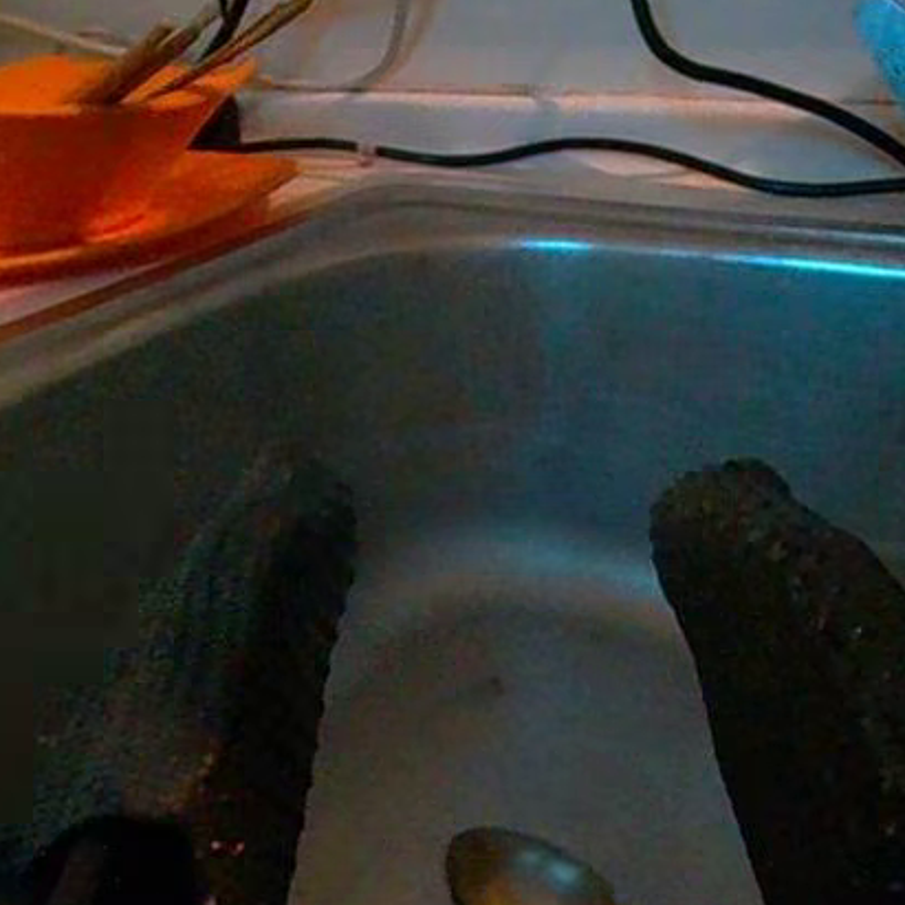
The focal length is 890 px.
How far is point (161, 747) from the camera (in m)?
0.061
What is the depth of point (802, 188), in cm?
37.5
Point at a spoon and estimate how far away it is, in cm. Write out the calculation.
Pixel: (531, 899)
Opposite edges: (450, 895), (613, 895)
Size in the image = 613 - 450 = 163 px
Real size ~ 5.3 cm
Distance from the camera = focal length * real size / size in the image = 890 * 5.3 / 163 = 28.9 cm
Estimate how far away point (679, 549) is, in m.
0.098
